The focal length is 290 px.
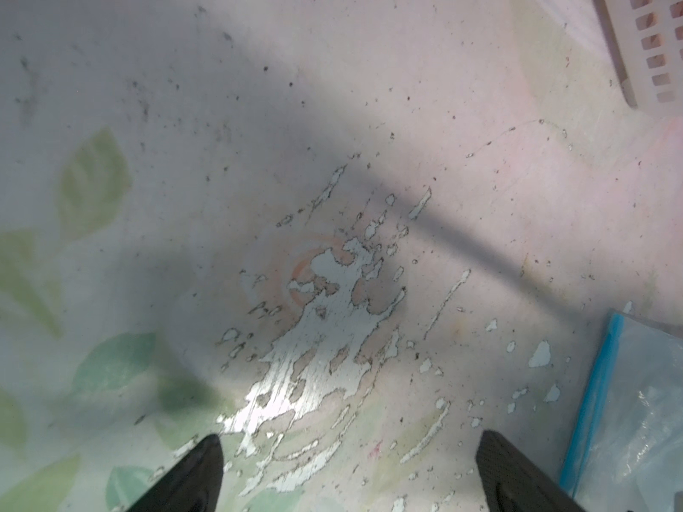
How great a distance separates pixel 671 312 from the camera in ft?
0.794

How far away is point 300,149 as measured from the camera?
0.113 metres

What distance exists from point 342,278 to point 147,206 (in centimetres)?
7.3

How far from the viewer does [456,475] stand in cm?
16.3

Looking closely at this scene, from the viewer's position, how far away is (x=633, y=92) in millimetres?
185

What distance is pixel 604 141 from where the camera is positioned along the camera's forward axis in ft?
0.590

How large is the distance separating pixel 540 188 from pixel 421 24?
0.340 ft

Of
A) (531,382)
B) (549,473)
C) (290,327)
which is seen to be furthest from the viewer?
(549,473)

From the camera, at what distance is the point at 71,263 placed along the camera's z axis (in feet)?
0.297

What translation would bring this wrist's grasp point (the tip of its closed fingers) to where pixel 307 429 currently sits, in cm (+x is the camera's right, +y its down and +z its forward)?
(-1.7, 1.5, 3.4)

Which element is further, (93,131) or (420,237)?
(420,237)

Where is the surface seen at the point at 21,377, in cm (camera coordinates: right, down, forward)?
(-9.8, 3.5, 8.8)

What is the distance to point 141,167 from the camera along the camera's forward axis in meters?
0.095

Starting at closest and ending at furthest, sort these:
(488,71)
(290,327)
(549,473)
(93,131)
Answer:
1. (93,131)
2. (290,327)
3. (488,71)
4. (549,473)

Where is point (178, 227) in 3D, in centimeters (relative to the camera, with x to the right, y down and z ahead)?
(-5.5, -0.9, 10.0)

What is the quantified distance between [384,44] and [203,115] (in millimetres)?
75

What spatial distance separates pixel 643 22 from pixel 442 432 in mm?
241

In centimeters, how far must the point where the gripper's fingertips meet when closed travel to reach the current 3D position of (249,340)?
5.1

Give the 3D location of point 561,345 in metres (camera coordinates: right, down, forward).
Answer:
(0.150, 0.057, 0.187)

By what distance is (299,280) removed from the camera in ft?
0.383

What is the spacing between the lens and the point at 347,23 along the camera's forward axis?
0.377 feet

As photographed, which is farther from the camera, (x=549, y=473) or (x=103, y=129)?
(x=549, y=473)

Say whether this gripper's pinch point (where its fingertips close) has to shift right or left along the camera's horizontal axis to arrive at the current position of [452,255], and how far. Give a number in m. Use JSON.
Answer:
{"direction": "right", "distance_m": 0.055}

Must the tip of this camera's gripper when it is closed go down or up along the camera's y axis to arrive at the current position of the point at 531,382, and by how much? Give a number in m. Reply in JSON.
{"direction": "down", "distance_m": 0.020}

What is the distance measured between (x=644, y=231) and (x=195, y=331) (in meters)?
0.303

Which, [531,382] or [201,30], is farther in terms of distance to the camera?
[531,382]

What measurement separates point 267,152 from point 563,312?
203 mm
